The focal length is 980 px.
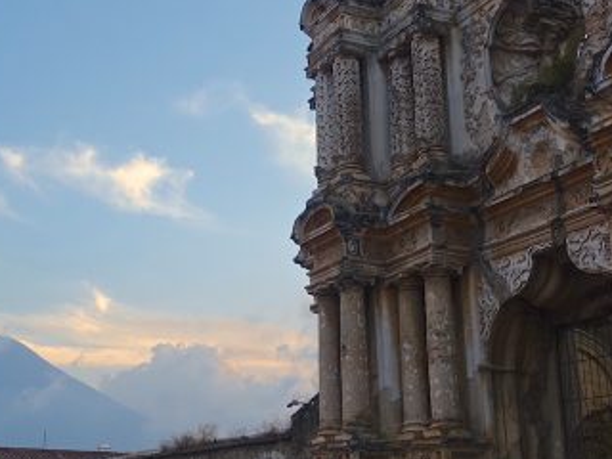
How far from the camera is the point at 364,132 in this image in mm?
18306

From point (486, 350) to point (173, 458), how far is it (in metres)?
9.75

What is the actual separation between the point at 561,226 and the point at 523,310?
1773 millimetres

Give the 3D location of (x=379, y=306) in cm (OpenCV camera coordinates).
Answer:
(125, 134, 1725)

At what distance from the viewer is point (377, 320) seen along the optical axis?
17.3 metres

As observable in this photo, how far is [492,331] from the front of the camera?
621 inches

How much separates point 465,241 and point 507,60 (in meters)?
3.21

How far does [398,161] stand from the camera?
686 inches

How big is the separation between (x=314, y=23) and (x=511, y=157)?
5.71 metres

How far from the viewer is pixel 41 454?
52.0 meters

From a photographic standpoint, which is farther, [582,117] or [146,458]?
[146,458]

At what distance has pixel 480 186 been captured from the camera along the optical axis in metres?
16.3

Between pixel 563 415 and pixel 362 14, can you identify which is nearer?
pixel 563 415

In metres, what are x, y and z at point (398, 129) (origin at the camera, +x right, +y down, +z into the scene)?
(1.61, -1.77, 17.63)

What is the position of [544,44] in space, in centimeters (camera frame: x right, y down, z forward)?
(395, -309, 1709)

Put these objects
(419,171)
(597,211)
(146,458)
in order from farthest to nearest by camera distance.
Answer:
(146,458)
(419,171)
(597,211)

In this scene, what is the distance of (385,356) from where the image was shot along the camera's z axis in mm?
17003

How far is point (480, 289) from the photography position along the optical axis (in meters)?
16.2

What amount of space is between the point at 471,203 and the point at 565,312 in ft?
7.42

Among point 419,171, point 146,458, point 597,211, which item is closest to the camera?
point 597,211

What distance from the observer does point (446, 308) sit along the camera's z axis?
52.8 ft

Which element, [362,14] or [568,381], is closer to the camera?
[568,381]

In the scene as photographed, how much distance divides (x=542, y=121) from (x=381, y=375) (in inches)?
198
